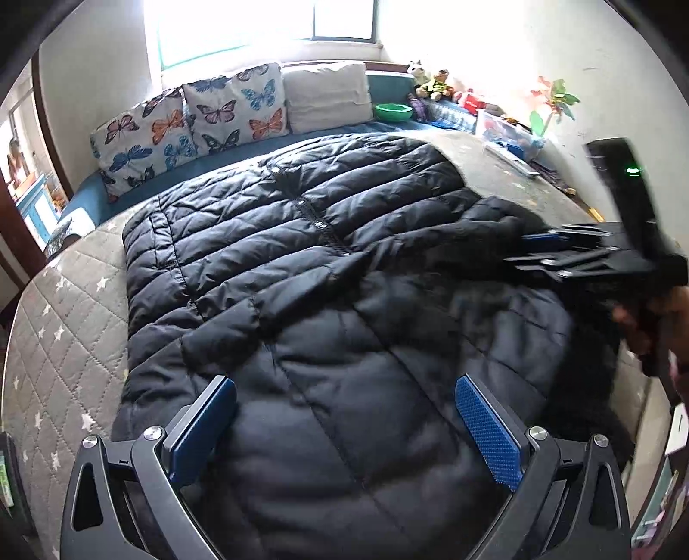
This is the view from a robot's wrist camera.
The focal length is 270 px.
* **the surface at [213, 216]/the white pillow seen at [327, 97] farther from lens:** white pillow seen at [327, 97]
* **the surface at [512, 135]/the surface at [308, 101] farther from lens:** surface at [308, 101]
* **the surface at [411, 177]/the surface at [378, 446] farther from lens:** surface at [411, 177]
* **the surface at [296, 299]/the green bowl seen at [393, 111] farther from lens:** green bowl seen at [393, 111]
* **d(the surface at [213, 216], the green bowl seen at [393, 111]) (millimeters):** 1750
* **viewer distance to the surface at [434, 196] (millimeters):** 229
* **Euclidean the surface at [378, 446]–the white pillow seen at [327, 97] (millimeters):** 1767
